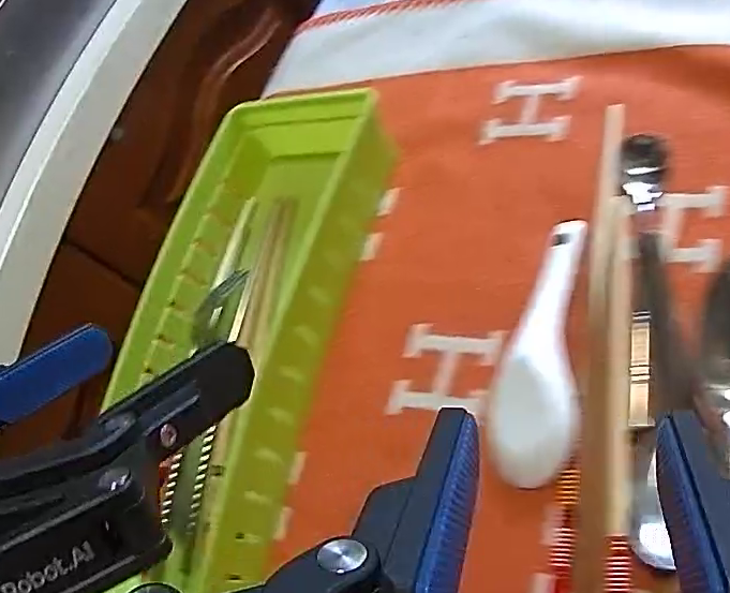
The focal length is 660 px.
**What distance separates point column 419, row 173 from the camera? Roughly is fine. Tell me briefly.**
Measured from the camera, point column 419, row 173 is 36 centimetres away.

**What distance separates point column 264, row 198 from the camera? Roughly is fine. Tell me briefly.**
Measured from the camera, point column 264, row 198 is 42 centimetres away.

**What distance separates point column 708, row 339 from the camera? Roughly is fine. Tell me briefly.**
Measured from the camera, point column 708, row 339 is 22 centimetres away.

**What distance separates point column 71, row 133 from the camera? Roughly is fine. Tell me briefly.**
Measured from the camera, point column 71, row 133 is 45 centimetres away.

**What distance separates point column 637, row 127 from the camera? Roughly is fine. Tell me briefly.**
Measured from the camera, point column 637, row 127 is 30 centimetres away.

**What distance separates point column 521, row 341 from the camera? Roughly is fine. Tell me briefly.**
Measured from the camera, point column 521, row 341 is 27 centimetres away.

